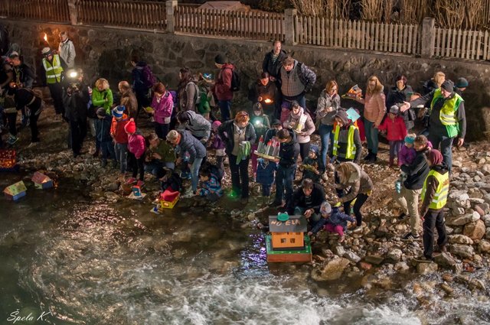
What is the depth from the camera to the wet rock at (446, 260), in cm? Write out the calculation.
Edge pixels: (433, 260), (455, 260)
Physical size across the line of sight ≈ 32.1 cm
Size in pixels = 455 − 433 = 22 px
Focal length ≈ 650 px
Depth = focal length × physical size / size in pixels = 650 × 32.1 / 22 = 948.4 cm
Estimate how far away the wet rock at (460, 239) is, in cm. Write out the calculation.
Edge pixels: (448, 240), (473, 241)
Physical size across the line of sight ≈ 40.2 cm
Size in pixels = √((473 − 448)² + (241 − 240)²) = 25 px
Depth = focal length × physical size / size in pixels = 650 × 40.2 / 25 = 1045.2 cm
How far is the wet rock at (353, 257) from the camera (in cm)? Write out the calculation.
Edge pixels: (345, 252), (359, 261)
Physical size across the line of sight ≈ 27.0 cm
Size in pixels = √((359 − 345)² + (261 − 252)²) = 17 px
Depth = focal length × physical size / size in pixels = 650 × 27.0 / 17 = 1032.4 cm
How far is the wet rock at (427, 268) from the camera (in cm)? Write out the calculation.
Edge pixels: (416, 269), (437, 267)
Physical size across the line of sight ≈ 32.4 cm
Size in pixels = √((437 − 416)² + (269 − 267)²) = 21 px
Depth = focal length × physical size / size in pixels = 650 × 32.4 / 21 = 1002.9 cm
